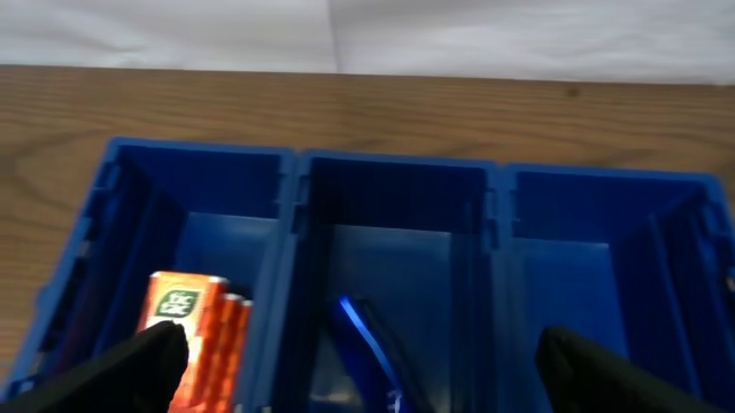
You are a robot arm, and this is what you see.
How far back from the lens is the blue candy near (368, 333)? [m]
Approx. 0.190 m.

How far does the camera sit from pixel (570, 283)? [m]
Approx. 0.235 m.

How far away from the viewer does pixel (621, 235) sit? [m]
Approx. 0.228 m.

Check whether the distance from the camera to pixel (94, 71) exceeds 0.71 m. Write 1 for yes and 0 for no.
0

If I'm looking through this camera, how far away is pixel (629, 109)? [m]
Approx. 0.297 m.

